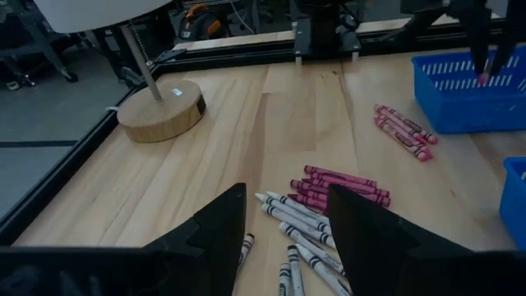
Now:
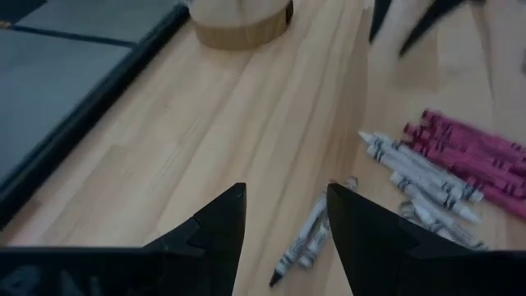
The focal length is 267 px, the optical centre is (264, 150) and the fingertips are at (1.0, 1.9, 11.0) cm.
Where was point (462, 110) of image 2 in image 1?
[333, 161]
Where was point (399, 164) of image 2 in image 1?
[286, 214]
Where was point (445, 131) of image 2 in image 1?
[320, 180]
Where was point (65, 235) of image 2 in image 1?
out of view
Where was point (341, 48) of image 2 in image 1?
[244, 127]
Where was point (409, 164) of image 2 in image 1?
[293, 213]
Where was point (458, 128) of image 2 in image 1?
[329, 176]
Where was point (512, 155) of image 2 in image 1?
[367, 190]
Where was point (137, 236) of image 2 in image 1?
out of view
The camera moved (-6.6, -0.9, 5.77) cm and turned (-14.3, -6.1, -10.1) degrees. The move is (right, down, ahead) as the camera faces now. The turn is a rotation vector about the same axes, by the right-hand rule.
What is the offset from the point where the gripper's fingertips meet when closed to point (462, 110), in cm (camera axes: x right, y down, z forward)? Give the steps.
Same point in image 1: (333, 161)
Lens distortion: small
Without the rotation = (333, 161) rotated by (14.3, 6.1, 10.1) degrees = (368, 108)
Parallax in x = 368 − 462 = -94 px
Pixels from centre = 368 − 264 = 104 px
Depth = (focal length × move right − pixels from centre × move ahead) / parallax = (267 × (-6.6) − 104 × 5.77) / (-94) = (-1762.2 − 600.08) / (-94) = -2362.28 / (-94) = 25.1 cm
Right of the camera ≈ 18.8 cm
Down from the camera ≈ -3.8 cm
Offset = (right, down, depth) − fingertips = (18.8, -3.8, 25.1) − (1.0, 1.9, 11.0) = (17.8, -5.7, 14.1) cm
Would the fingertips close on that exact spot? no
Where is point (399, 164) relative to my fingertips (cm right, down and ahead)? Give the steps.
Same point in image 1: (286, 214)
Lens distortion: small
Without the rotation = (286, 214) rotated by (14.3, 6.1, 10.1) degrees = (308, 152)
Parallax in x = 308 − 399 = -91 px
Pixels from centre = 308 − 264 = 44 px
Depth = (focal length × move right − pixels from centre × move ahead) / parallax = (267 × (-6.6) − 44 × 5.77) / (-91) = (-1762.2 − 253.88) / (-91) = -2016.08 / (-91) = 22.2 cm
Right of the camera = (x − centre x) × depth / focal length = (399 − 264) × 22.2 / 267 = 11.2 cm
Down from the camera = (y − centre y) × depth / focal length = (164 − 150) × 22.2 / 267 = 1.2 cm
Offset = (right, down, depth) − fingertips = (11.2, 1.2, 22.2) − (1.0, 1.9, 11.0) = (10.2, -0.7, 11.2) cm
Would the fingertips close on that exact spot? no
